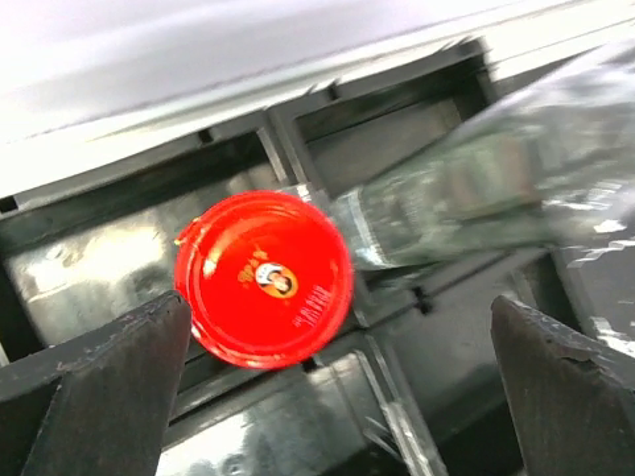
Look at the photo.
the red-lidded jar along-axis distance ahead of gripper:
30 millimetres.
required lateral move for the red-lidded jar:
Left.
